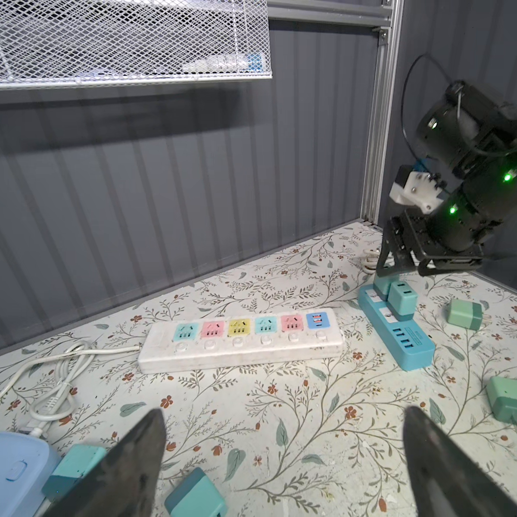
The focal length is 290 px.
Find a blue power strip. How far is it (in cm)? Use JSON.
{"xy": [408, 341], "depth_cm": 42.1}
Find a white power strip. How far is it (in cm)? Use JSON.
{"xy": [244, 340], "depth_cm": 43.8}
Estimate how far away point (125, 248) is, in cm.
56.0
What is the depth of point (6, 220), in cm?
44.8
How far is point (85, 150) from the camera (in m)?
0.47
